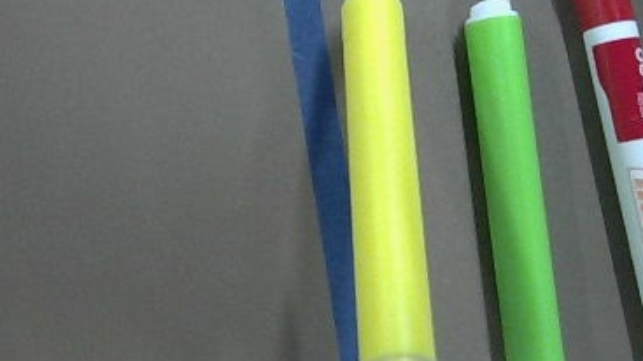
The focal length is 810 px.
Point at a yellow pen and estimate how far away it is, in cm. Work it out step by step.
Position in the image: (386, 195)
Opposite edges: (352, 248), (424, 242)
Size in the image = sqrt((424 - 352)^2 + (248 - 242)^2) = 72 px
True size: about 1.5 cm
Depth = focal length * true size / size in the image = 810 * 1.5 / 72 = 16.9 cm
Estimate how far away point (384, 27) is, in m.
0.194
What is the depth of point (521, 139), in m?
0.218
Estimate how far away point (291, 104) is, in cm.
22.1
